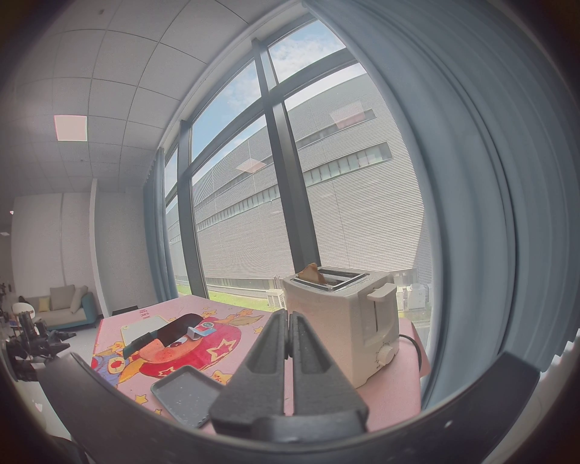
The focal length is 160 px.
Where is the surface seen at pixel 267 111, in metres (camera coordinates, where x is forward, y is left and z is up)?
(0.817, 0.143, 0.741)

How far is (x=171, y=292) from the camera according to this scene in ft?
5.781

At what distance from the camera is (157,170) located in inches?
72.68

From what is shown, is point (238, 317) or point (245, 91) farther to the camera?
point (245, 91)

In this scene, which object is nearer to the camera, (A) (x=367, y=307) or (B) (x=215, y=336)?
(A) (x=367, y=307)

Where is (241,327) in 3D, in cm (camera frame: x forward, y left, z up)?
(43.3, 15.1, -29.6)

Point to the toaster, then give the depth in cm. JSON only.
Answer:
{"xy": [344, 319], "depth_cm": 17.9}

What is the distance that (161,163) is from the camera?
188.6 cm

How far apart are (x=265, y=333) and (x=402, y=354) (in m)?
0.293

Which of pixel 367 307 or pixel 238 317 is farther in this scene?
pixel 238 317

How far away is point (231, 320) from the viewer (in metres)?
0.485

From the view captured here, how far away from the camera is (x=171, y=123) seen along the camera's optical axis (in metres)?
1.472

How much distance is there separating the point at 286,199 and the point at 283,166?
0.168 meters

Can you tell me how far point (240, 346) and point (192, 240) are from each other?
1554mm

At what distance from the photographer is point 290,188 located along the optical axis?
2.387ft

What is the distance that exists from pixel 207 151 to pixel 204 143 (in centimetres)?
34.4

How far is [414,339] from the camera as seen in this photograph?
0.721 feet

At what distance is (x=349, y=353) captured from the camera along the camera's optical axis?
6.67 inches
